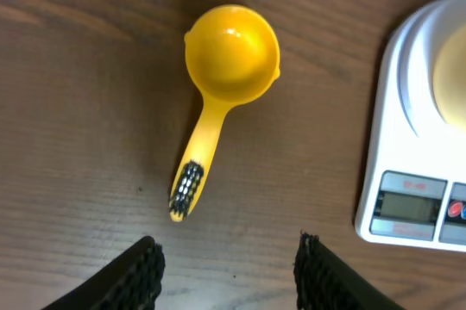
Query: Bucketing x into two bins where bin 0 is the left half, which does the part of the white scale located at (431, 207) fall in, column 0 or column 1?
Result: column 1
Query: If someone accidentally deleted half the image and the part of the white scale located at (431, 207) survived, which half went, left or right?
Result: left
